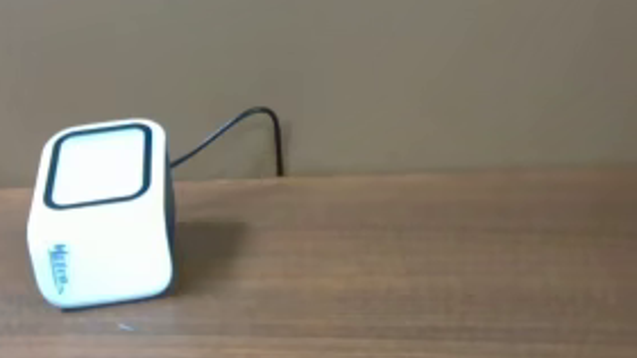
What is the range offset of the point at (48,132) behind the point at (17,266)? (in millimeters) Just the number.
125
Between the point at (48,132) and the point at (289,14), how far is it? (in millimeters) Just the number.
253
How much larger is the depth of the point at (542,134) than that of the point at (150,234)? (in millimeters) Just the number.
133
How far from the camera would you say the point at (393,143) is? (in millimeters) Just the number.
629
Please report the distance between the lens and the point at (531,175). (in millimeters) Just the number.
599
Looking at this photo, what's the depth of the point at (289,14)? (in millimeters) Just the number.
591
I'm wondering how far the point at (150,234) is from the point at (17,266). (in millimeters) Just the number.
142
